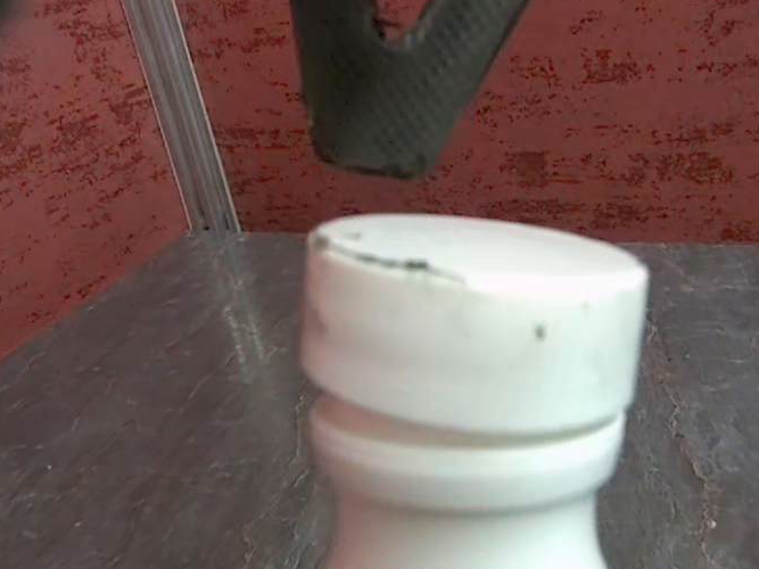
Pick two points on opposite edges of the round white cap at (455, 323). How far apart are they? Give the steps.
True size ≈ 2.9 cm
Endpoints: (304, 309), (640, 341)
Size in the image = √((640 − 304)² + (341 − 309)²) = 338 px
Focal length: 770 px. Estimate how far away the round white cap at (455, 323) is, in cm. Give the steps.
Distance from the camera = focal length × true size / size in the image = 770 × 2.9 / 338 = 6.6 cm
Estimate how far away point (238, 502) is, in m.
0.385
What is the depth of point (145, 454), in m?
0.433
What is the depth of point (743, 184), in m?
0.589
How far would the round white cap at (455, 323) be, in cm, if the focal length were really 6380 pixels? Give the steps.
Distance from the camera = focal length × true size / size in the image = 6380 × 2.9 / 338 = 54.7 cm
